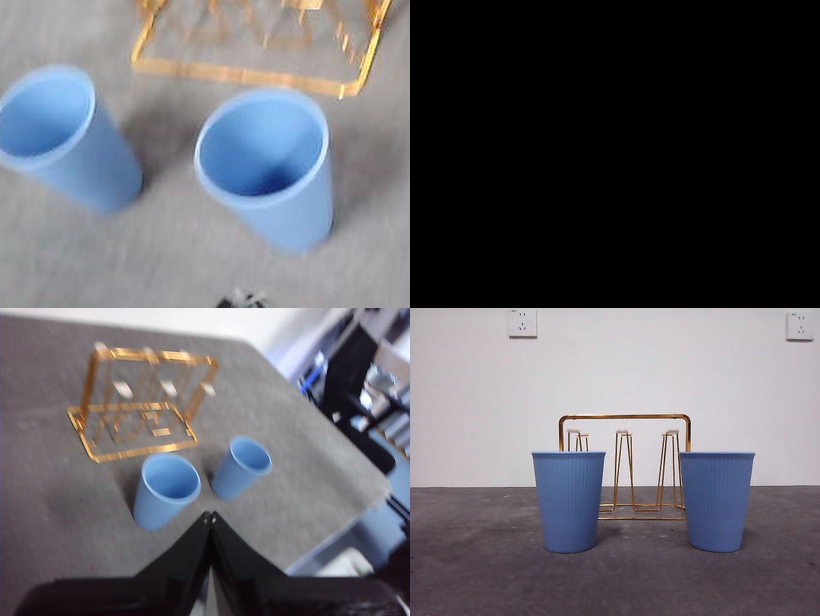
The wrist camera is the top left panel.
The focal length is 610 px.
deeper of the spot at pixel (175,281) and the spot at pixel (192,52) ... The spot at pixel (192,52).
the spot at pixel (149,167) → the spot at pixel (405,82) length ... 221 mm.
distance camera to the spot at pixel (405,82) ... 484 mm.
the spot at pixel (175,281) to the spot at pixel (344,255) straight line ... 128 mm.
